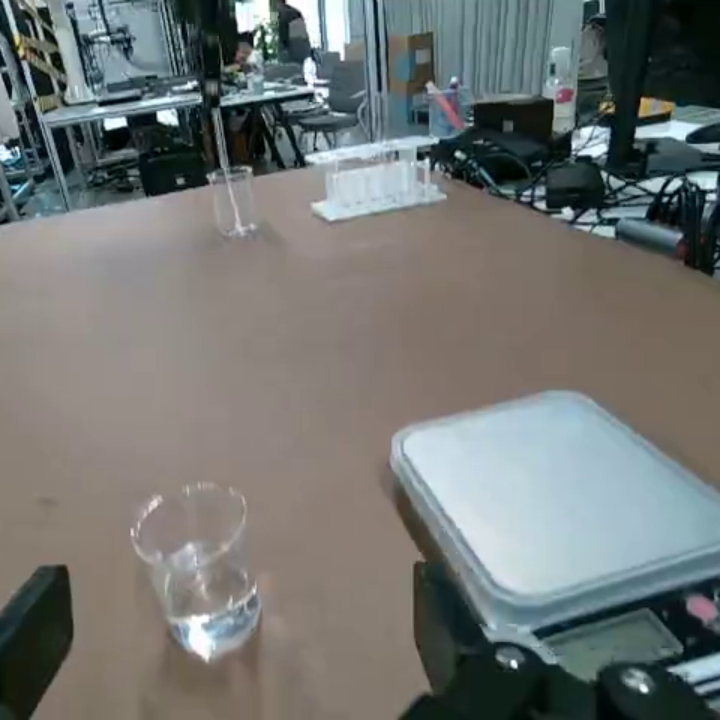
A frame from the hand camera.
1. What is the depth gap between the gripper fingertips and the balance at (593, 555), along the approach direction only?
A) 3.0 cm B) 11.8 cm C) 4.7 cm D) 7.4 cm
B)
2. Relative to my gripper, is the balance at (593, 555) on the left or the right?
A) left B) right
B)
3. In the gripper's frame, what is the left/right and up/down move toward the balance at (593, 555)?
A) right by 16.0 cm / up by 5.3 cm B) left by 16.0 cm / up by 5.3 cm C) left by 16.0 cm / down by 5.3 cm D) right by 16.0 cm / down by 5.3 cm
D)
